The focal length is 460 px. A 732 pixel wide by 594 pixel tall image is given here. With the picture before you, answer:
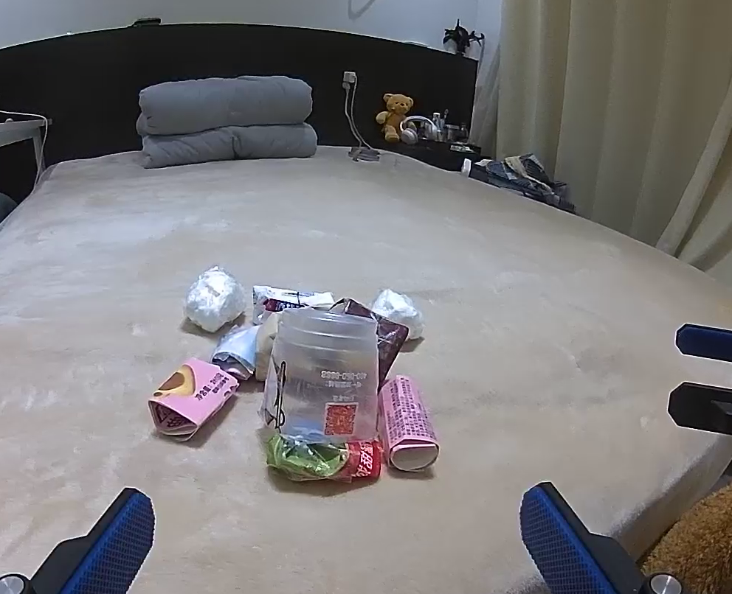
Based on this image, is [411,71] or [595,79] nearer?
[595,79]

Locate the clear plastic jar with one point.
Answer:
(325, 376)

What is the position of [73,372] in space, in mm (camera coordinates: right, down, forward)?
(-237, 53, 312)

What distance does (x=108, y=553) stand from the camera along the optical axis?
74 millimetres

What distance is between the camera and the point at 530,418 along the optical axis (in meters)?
0.343

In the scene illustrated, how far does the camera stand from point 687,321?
0.599 meters

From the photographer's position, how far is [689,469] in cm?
33.7

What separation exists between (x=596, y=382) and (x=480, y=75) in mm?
2387

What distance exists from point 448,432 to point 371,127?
2105 mm

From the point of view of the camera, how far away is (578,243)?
904 millimetres

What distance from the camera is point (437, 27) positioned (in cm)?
219.9

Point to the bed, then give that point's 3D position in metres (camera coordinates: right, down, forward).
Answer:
[413,229], at (0.080, -0.114, 0.760)

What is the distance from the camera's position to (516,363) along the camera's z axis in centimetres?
40.7

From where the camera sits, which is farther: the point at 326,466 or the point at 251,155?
the point at 251,155

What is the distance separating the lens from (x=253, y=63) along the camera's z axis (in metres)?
1.810

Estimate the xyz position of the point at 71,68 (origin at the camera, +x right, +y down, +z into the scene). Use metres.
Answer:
(-1.172, -1.005, 1.432)

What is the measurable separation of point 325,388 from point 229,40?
1.978 meters

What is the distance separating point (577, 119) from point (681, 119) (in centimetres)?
57.5
